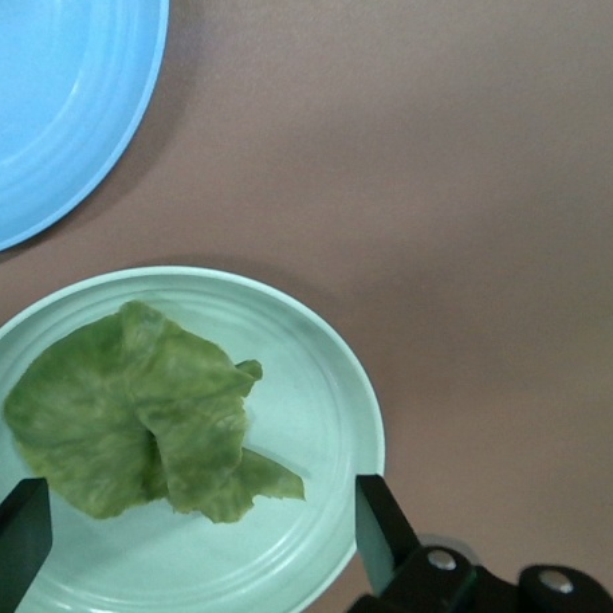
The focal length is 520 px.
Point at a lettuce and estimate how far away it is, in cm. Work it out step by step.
Location: (129, 415)
Edges: (29, 467), (251, 387)
Apparent span = √((251 - 29)² + (467 - 387)²) = 236 px
Physical span ≈ 10.4 cm
Depth = focal length × physical span / apparent span = 520 × 10.4 / 236 = 22.9 cm
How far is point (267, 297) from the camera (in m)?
0.213
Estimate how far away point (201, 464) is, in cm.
23.4
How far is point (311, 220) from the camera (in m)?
0.235
